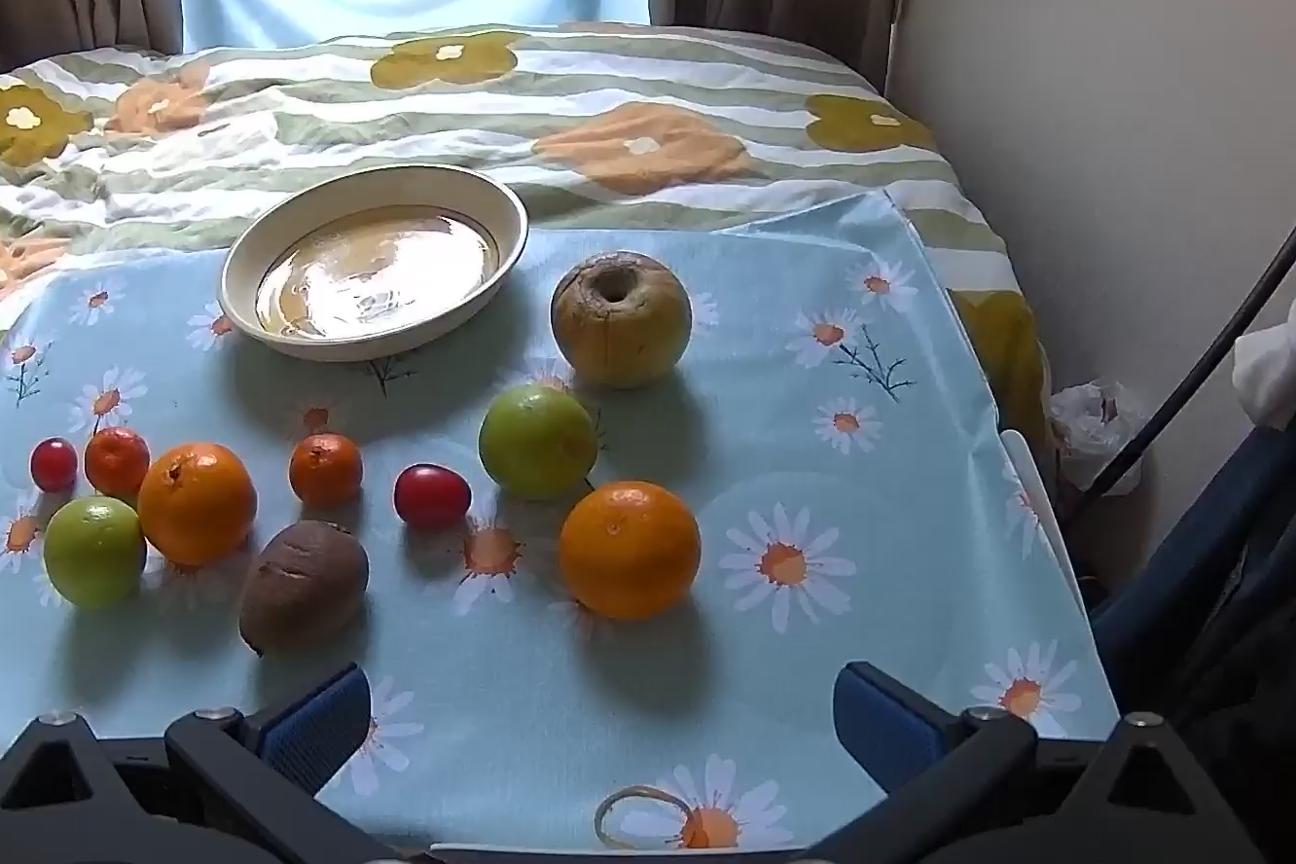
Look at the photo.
**Suppose someone pokes the red tomato-like fruit @ column 433, row 498 so it slides left in the picture; does it go toward the centre or away from the centre of the frame?**
away from the centre

**For someone behind the camera facing the same way, is the red tomato-like fruit @ column 433, row 498 on their left-hand side?**
yes

